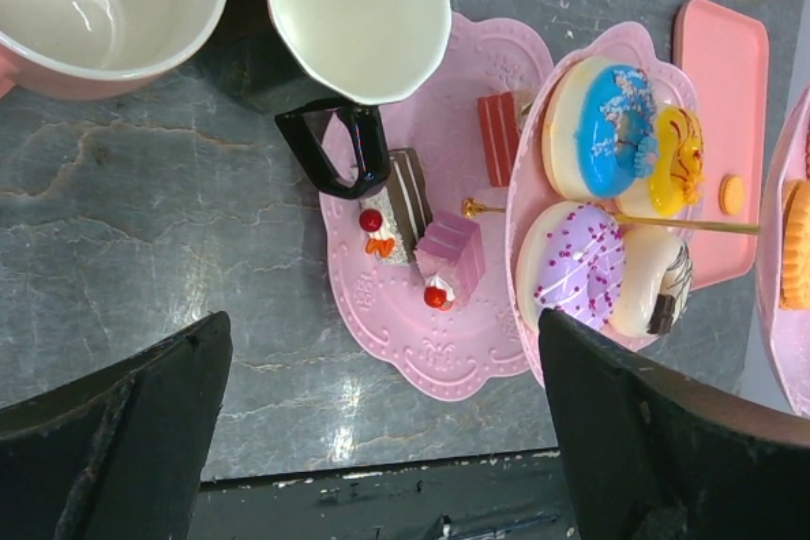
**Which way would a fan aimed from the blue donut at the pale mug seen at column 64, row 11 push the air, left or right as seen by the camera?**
Left

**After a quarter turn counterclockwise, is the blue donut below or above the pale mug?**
Above

